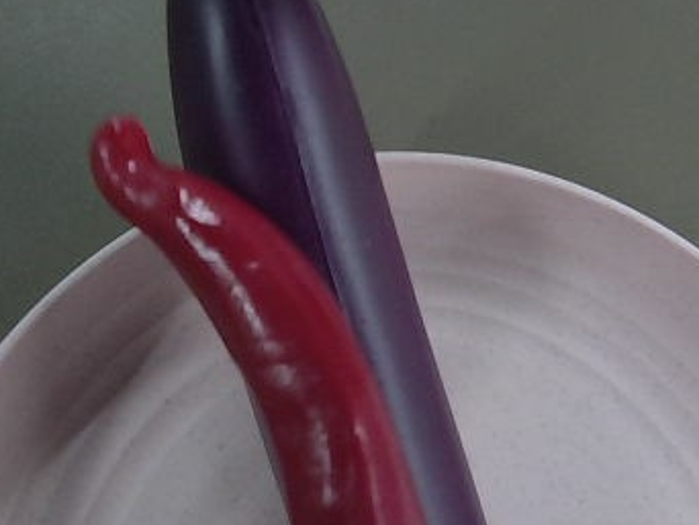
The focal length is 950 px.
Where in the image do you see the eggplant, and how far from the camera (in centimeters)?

(346,272), 18 cm

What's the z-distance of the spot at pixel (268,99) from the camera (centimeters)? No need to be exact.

18

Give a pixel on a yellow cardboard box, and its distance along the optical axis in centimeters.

No yellow cardboard box in view.

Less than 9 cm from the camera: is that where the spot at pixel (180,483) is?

No.

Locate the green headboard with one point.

Not found.

